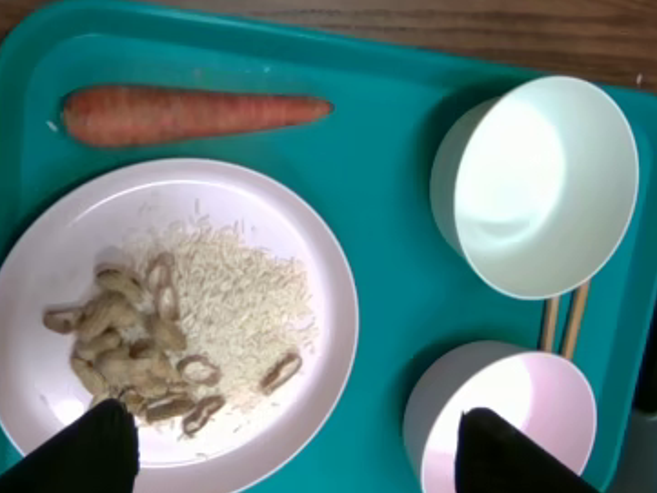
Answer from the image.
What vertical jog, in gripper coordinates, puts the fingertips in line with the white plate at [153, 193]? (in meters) 0.043 m down.
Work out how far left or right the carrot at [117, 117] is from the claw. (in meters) 0.079 m left.
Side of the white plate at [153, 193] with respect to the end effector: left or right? Left.
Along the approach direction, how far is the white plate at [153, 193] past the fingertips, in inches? Roughly 7.7 in.
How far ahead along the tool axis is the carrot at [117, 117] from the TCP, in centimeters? Roughly 18.2 cm.
